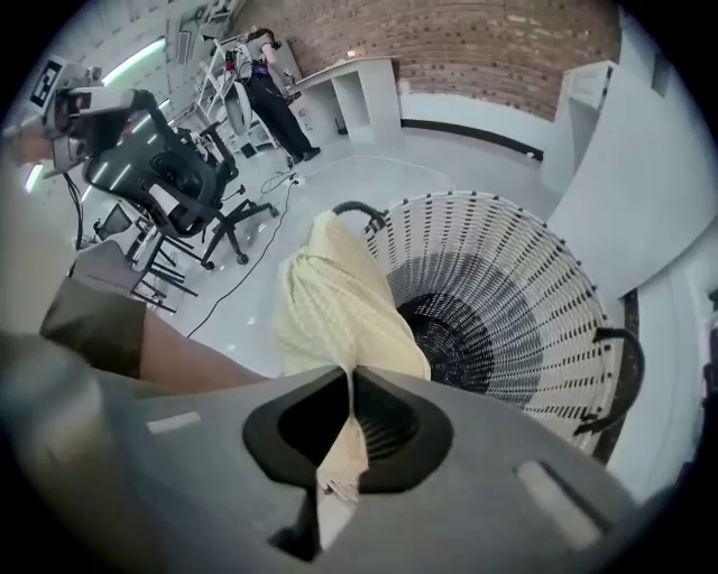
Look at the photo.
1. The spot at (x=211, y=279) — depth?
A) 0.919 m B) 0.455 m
A) 0.919 m
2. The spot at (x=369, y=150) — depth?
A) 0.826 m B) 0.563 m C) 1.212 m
C) 1.212 m
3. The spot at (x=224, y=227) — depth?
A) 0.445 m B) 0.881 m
B) 0.881 m
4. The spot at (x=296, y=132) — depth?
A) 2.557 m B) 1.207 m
B) 1.207 m
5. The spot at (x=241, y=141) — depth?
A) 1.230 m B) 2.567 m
B) 2.567 m
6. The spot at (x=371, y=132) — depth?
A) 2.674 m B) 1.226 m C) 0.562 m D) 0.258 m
B) 1.226 m
